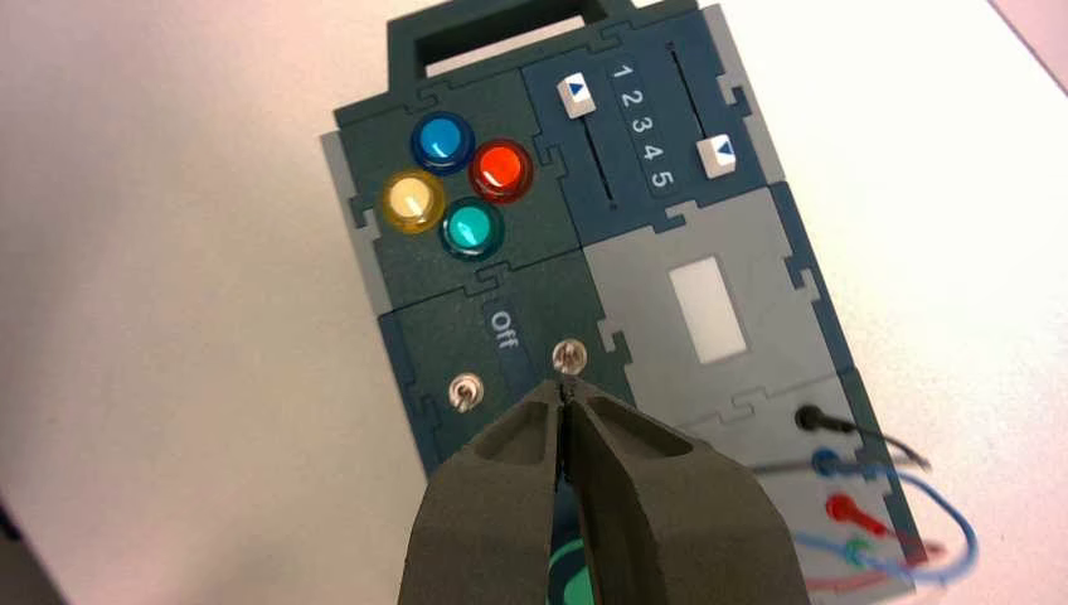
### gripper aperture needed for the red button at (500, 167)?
~3.2 cm

